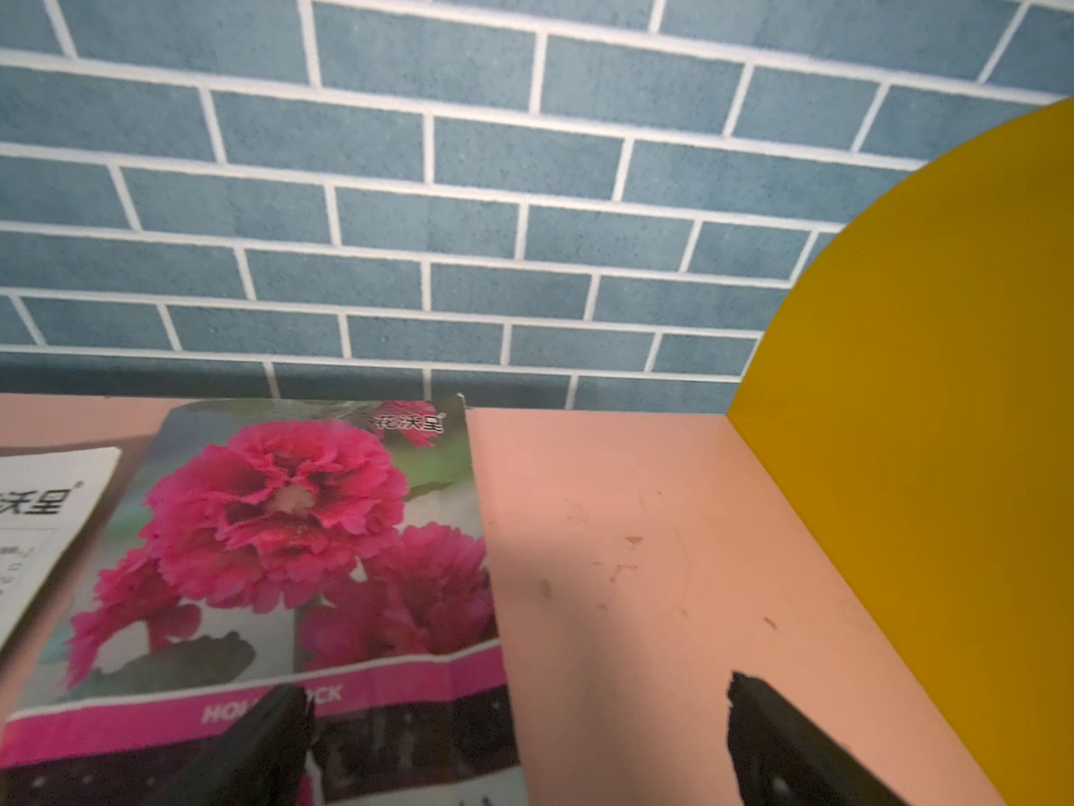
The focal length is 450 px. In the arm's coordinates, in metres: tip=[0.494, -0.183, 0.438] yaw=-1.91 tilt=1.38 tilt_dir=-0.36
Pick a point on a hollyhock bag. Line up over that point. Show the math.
Hollyhock bag: at (291, 555)
Where the gripper would land: (503, 736)
Offset right in the picture ≈ -0.068 m
Offset up in the picture ≈ 0.044 m
Picture right, in the arm's axes = (cos(yaw), sin(yaw)) = (cos(-1.91), sin(-1.91)) = (-0.333, -0.943)
Picture up, in the arm's axes = (-sin(yaw), cos(yaw)) = (0.943, -0.333)
Move = offset right × picture right + offset up × picture up = -0.068 × (-0.333, -0.943) + 0.044 × (0.943, -0.333) = (0.064, 0.049) m
New position = tip + move = (0.494, -0.183) + (0.064, 0.049) = (0.558, -0.134) m
Distance to move = √(0.064² + 0.049²) = 0.081 m
Lined up to begin with (within 0.02 m)? 0.081 ≥ 0.02, so no
